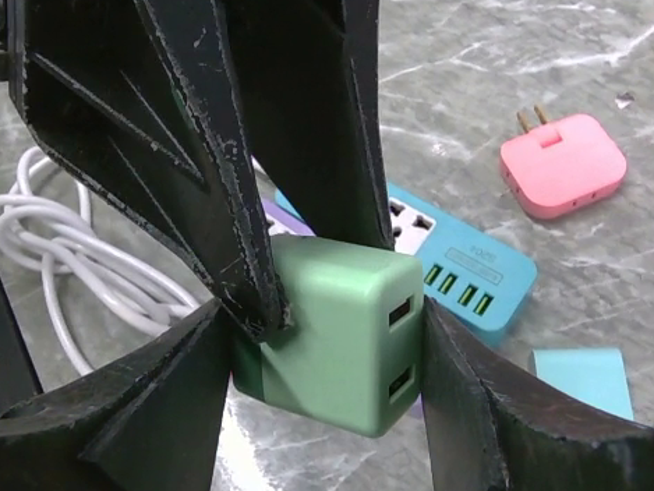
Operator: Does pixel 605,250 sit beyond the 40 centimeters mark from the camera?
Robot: no
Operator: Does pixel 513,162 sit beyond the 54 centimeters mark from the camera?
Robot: no
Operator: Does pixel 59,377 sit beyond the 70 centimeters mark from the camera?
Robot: no
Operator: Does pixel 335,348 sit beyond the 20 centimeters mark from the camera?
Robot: no
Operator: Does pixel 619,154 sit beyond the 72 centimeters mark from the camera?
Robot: no
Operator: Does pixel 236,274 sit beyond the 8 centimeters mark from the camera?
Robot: yes
